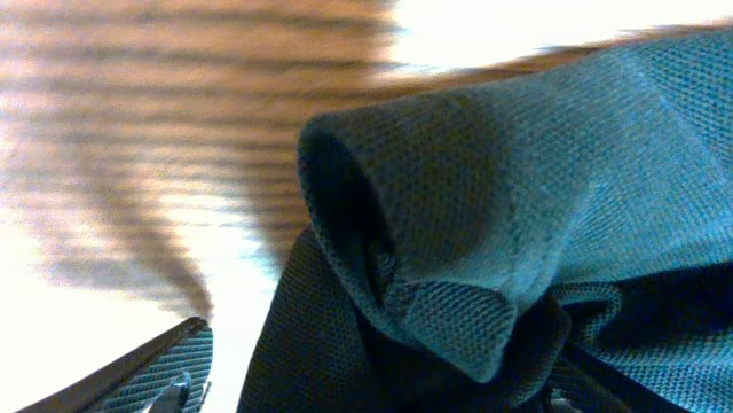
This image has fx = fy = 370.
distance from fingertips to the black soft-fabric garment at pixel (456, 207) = 0.05 meters
